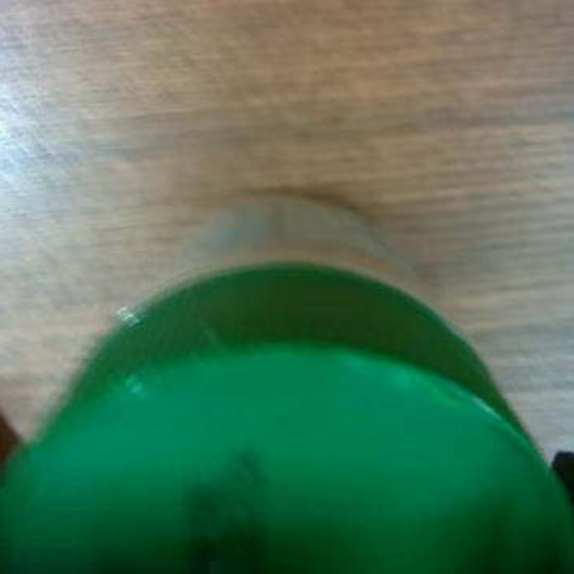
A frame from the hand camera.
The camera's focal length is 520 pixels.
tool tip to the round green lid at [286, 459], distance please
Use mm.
34

